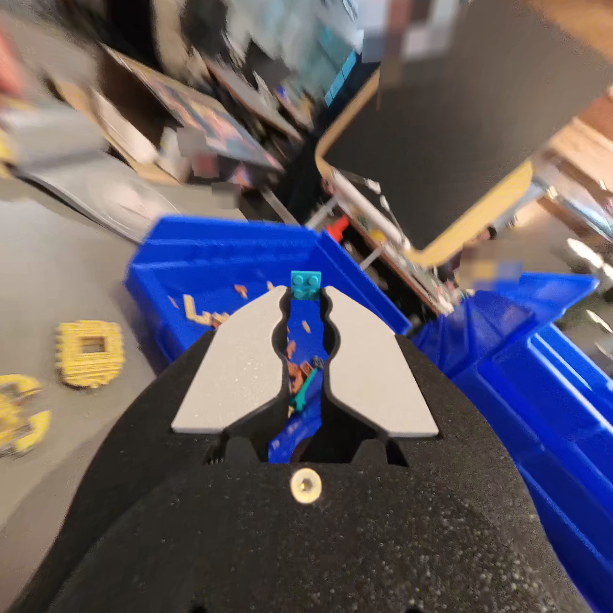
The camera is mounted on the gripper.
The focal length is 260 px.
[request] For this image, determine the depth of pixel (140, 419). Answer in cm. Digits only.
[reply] 6.5
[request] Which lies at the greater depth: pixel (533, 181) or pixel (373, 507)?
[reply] pixel (533, 181)
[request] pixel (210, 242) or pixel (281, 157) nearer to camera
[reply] pixel (210, 242)
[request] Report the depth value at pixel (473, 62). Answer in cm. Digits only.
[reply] 45.0
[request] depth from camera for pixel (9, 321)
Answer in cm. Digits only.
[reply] 19.0
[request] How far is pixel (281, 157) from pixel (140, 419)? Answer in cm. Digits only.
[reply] 436.7
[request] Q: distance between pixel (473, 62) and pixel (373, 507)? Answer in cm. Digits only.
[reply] 67.5
